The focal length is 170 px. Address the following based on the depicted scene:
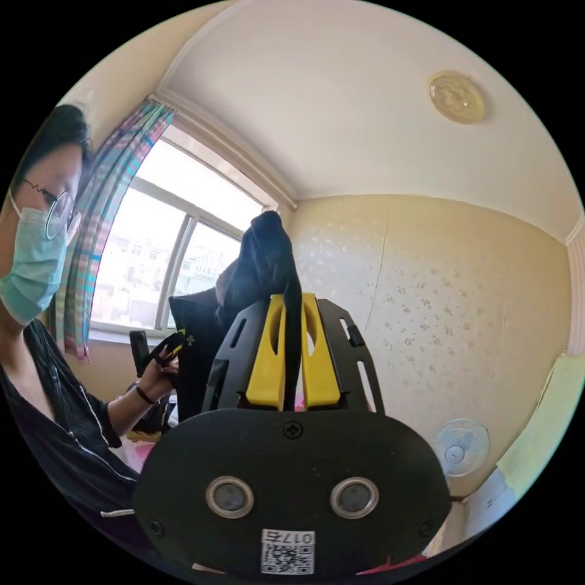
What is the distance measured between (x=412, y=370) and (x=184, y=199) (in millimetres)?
2440

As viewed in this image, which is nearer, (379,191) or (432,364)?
(432,364)

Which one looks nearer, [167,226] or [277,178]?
[167,226]

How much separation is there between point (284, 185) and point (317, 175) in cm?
45.5

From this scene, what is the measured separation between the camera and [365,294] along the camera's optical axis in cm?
138.7

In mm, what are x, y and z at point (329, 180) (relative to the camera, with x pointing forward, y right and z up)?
(1548, 423, 1274)

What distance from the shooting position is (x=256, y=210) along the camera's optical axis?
1.93 meters

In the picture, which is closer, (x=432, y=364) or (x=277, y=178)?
(x=432, y=364)

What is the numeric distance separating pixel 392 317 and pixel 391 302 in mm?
121

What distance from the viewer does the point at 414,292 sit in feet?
3.83

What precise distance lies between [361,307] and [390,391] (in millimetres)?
747

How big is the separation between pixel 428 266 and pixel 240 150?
2028 mm

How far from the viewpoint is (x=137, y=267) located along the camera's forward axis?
1.07m

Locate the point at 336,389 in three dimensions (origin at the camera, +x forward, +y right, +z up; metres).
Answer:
(0.062, 0.019, -0.036)

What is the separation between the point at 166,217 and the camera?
1.16 m

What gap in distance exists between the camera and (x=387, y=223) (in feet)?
4.48

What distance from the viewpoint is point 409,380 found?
1051 mm

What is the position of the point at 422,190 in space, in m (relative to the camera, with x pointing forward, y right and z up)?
(1.100, 1.235, 1.014)

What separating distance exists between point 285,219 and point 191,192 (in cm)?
112.3

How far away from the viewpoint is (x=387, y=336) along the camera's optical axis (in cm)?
122.8

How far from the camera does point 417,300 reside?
114.3 cm
